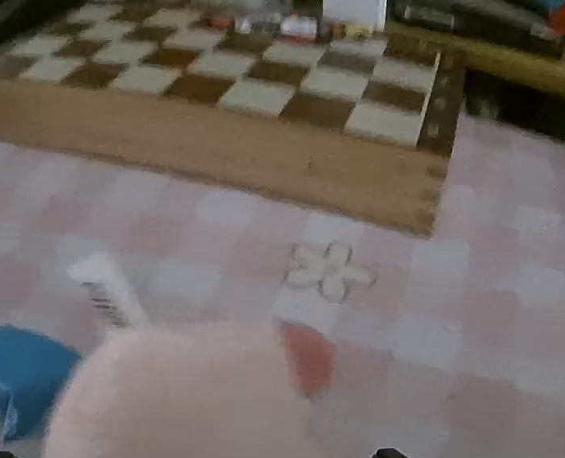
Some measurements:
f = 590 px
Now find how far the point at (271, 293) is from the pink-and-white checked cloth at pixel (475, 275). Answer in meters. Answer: 0.096 metres.
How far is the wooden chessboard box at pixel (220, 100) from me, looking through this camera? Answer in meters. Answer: 0.286 metres.
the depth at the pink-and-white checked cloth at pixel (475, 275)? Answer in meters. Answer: 0.266 metres.
